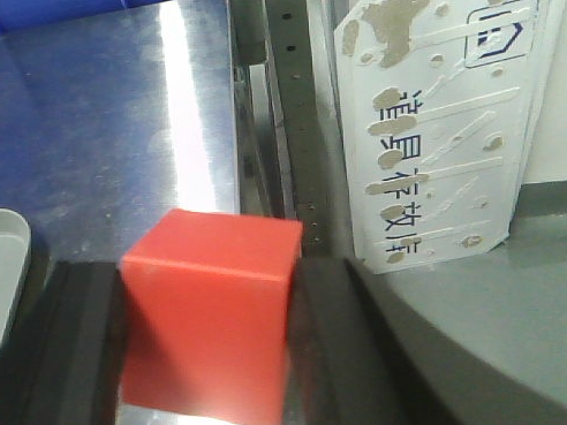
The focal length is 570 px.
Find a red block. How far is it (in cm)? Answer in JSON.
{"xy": [208, 278], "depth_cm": 10.7}
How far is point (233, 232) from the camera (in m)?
0.123
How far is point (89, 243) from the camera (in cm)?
36.3
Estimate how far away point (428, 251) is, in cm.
113.0
